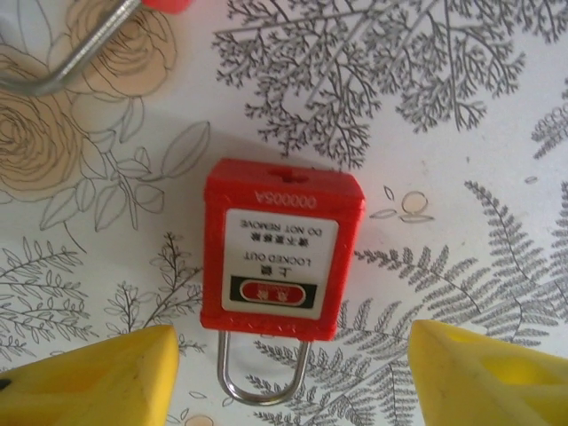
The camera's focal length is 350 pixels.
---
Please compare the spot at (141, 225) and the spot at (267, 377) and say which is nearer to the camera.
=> The spot at (141, 225)
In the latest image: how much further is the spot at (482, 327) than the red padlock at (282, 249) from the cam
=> 0.034 m
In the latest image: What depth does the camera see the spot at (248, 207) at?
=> 0.082 m
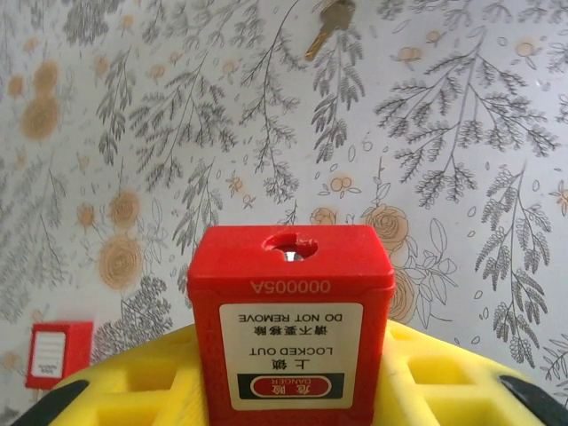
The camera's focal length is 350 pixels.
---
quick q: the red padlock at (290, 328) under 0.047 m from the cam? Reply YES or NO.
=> NO
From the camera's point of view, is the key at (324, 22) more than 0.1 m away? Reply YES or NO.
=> YES
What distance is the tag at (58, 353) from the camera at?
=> 0.243 m
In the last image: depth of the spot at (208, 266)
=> 0.064 m
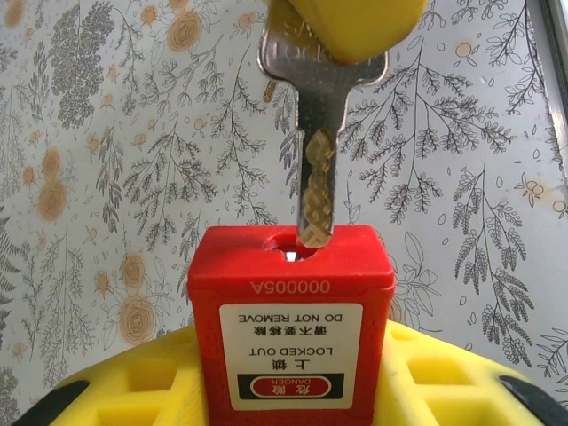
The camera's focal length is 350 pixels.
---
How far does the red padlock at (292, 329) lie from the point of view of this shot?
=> 0.066 m
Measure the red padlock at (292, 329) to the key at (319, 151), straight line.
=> 0.034 m
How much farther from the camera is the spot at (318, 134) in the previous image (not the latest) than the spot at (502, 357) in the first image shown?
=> 0.168 m
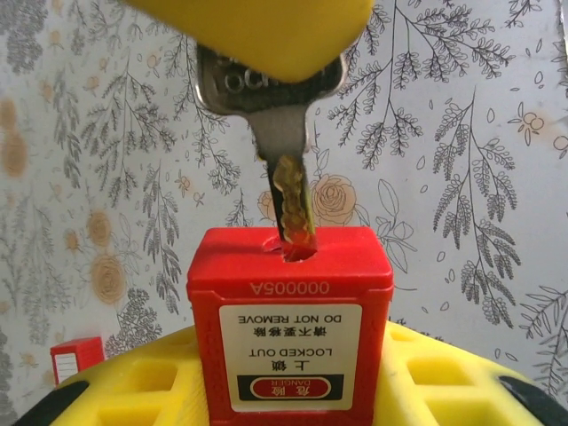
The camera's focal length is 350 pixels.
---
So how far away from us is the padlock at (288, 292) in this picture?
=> 0.062 m
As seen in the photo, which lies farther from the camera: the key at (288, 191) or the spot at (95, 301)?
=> The spot at (95, 301)
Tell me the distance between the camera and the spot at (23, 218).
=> 0.329 m
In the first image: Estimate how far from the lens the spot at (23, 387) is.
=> 0.063 m
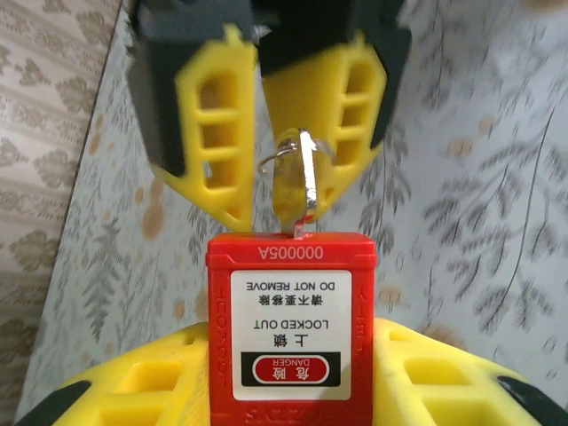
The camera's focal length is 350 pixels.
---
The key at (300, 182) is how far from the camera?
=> 0.081 m
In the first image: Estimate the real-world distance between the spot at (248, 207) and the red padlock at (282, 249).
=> 0.014 m
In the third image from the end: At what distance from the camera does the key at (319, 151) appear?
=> 0.065 m
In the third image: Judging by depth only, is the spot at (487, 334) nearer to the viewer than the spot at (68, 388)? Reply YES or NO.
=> NO
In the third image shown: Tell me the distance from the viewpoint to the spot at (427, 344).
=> 0.073 m
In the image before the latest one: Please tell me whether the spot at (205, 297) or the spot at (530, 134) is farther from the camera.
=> The spot at (530, 134)
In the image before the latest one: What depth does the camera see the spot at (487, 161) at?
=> 0.162 m
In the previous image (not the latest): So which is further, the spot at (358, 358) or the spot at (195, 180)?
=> The spot at (195, 180)
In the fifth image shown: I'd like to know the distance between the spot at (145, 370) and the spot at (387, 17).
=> 0.107 m
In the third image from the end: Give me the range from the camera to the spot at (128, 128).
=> 0.327 m
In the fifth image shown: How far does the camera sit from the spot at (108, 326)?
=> 0.408 m
